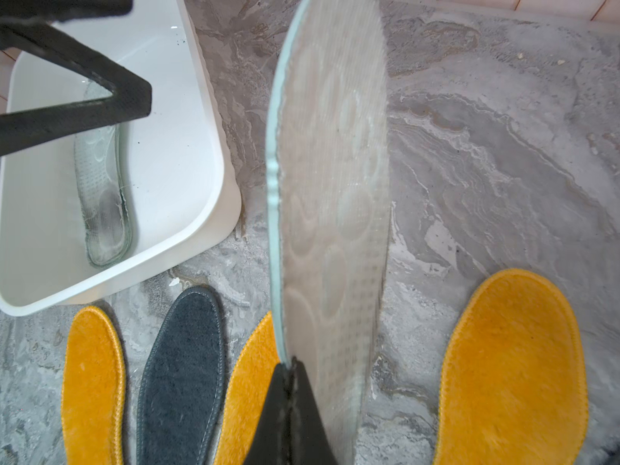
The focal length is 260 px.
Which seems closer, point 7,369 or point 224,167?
point 224,167

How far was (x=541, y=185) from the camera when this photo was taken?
221mm

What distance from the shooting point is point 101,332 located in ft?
0.844

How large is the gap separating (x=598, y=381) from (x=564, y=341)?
29 millimetres

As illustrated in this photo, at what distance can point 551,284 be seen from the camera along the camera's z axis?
0.648ft

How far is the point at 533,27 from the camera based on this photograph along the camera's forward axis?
257 millimetres

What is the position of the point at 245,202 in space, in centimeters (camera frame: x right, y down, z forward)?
(-7.0, -2.9, 27.1)

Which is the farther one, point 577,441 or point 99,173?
point 99,173

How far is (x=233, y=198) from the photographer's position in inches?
8.98

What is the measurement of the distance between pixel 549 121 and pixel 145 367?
1.359ft

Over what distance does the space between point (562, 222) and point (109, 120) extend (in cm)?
29.8

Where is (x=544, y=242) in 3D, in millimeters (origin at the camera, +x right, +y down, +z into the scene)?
(176, 7, 211)

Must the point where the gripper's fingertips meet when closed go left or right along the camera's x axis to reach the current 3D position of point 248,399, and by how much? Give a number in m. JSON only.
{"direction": "left", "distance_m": 0.045}

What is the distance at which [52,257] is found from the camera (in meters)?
0.261

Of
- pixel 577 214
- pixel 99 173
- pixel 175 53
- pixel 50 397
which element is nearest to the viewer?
pixel 577 214

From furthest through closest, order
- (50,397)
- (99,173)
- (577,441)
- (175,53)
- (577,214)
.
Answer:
1. (175,53)
2. (99,173)
3. (50,397)
4. (577,214)
5. (577,441)

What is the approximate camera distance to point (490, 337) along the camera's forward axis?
196mm

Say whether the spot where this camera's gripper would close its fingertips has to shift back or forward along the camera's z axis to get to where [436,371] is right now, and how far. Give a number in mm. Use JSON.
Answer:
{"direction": "forward", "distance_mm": 108}

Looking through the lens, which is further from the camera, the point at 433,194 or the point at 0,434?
the point at 0,434

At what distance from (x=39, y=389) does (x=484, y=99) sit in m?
0.532

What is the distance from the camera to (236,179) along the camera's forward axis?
280 mm

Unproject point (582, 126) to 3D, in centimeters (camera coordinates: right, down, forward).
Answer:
(21.8, -8.0, 22.6)

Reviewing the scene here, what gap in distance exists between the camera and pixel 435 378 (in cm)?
20.2

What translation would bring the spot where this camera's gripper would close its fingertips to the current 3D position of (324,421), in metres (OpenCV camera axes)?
(0.012, 0.020, 0.008)

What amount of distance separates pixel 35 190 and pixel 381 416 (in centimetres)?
40.9

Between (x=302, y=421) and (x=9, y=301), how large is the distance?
1.009 feet

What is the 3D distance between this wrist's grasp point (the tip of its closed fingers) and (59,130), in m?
0.128
